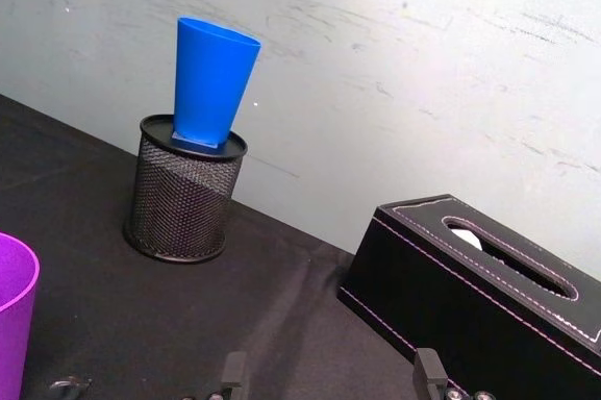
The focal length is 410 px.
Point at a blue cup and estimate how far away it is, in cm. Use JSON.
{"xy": [215, 54], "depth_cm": 28.5}
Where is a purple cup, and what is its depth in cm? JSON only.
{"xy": [4, 268], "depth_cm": 18.8}
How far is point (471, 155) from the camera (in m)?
0.602
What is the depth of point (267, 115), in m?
0.692
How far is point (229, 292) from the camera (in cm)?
32.8
